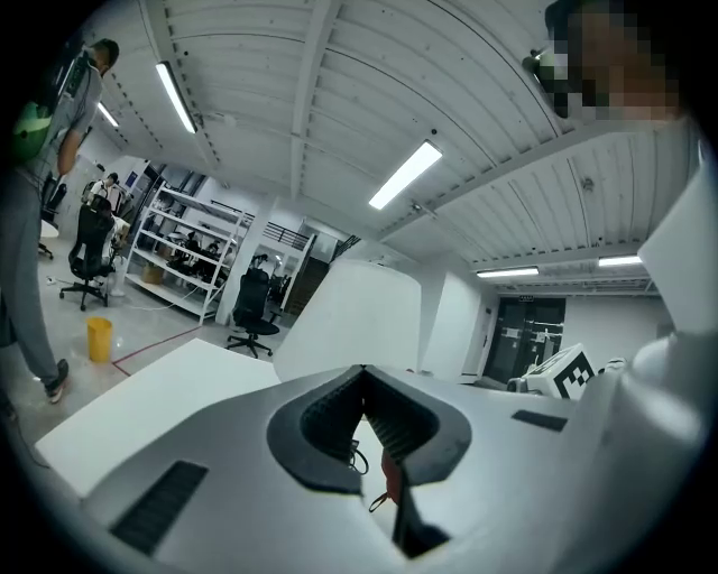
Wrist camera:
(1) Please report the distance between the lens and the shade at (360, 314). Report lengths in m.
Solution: 0.19 m.
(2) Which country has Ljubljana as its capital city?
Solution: Slovenia
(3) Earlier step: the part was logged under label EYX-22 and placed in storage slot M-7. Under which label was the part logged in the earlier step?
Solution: The part was logged under label EYX-22.
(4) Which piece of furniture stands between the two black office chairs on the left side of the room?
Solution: A white shelving unit stands between the two black office chairs.
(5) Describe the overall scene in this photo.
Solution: A wide-angle camera looks past a dark-tipped gripper into a bright indoor workspace with a white ceiling and long lights. There are office chairs, a white shelving unit and a yellow bin on the left, and a few people are around the room. A large white tapered object stands just beyond the gripper.
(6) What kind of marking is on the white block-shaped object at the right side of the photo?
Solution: It has a black-and-white square pattern that looks like a fiducial marker.
